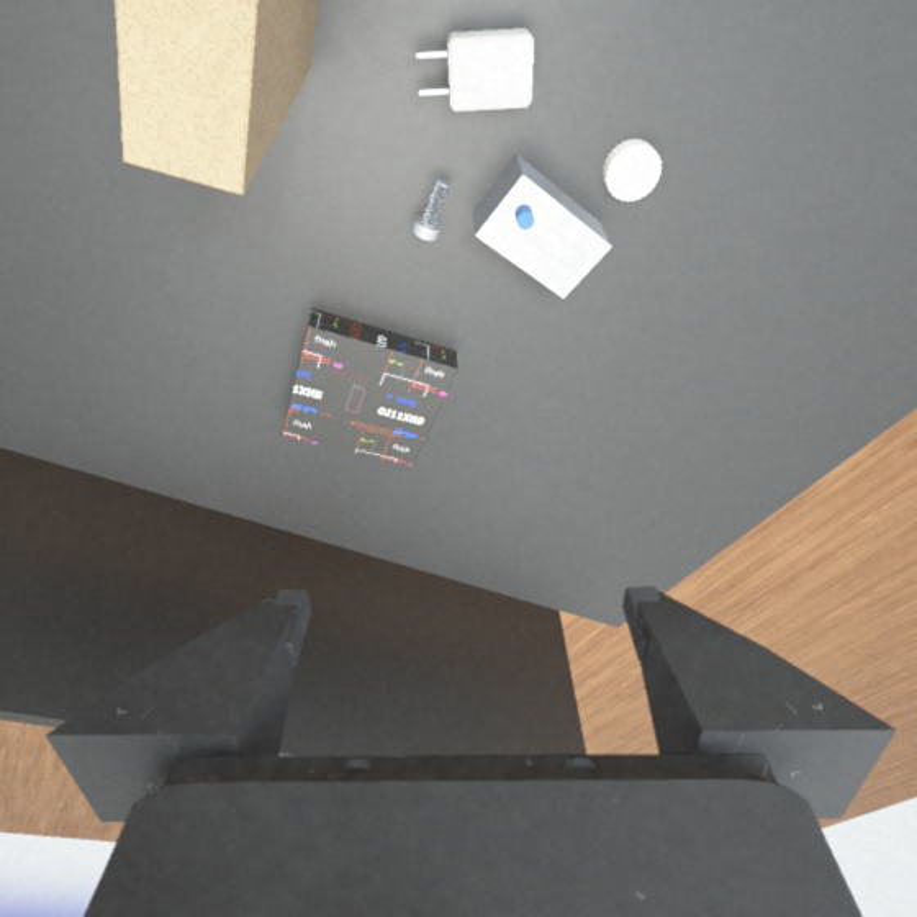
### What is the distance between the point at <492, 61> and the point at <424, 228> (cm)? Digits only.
11

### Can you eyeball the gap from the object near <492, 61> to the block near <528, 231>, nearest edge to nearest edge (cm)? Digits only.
3

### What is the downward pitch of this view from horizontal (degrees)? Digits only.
46

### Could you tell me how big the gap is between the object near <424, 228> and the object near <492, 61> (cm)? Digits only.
4

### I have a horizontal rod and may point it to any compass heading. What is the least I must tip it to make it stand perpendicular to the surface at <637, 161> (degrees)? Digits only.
90

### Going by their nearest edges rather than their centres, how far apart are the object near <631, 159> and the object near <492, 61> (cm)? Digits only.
7

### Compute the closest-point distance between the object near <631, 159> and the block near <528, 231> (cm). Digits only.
2

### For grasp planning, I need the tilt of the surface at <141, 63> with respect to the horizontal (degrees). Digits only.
0

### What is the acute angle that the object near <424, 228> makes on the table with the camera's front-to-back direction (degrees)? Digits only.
25

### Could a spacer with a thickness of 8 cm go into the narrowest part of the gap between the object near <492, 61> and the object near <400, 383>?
yes

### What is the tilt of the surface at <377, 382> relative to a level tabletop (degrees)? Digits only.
0

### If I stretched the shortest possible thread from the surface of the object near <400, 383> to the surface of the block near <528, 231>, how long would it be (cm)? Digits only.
10

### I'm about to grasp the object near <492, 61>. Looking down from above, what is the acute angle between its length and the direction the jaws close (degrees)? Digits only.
1

